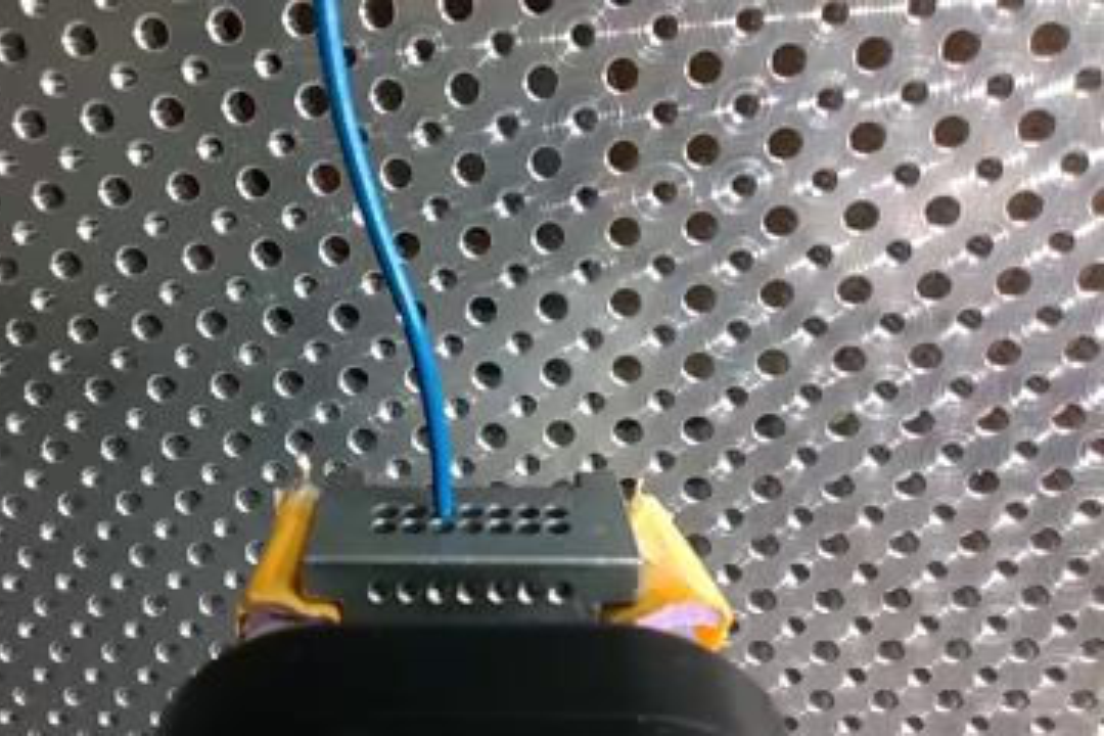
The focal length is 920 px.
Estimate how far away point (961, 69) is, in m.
0.225
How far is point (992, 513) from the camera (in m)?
0.271
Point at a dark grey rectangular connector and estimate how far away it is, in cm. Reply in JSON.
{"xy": [532, 556], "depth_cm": 11.3}
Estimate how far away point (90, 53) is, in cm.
24.7
